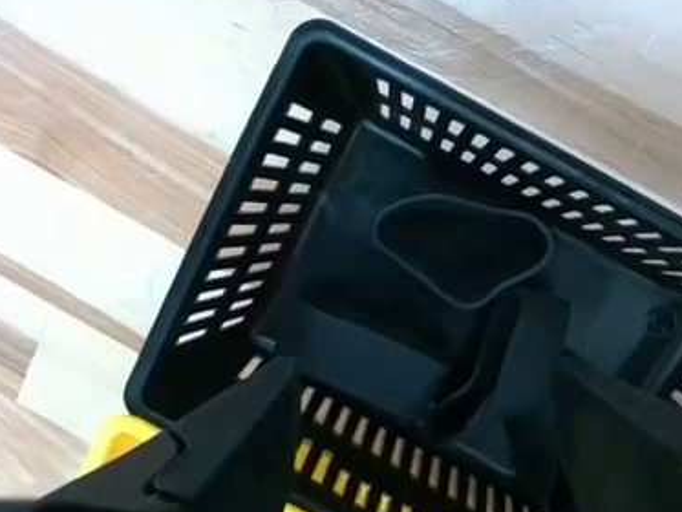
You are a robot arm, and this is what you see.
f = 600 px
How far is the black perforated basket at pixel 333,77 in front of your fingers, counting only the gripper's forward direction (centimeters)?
6.5cm
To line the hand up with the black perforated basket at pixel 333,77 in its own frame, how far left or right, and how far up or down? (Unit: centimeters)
left by 2.0cm / up by 5.0cm
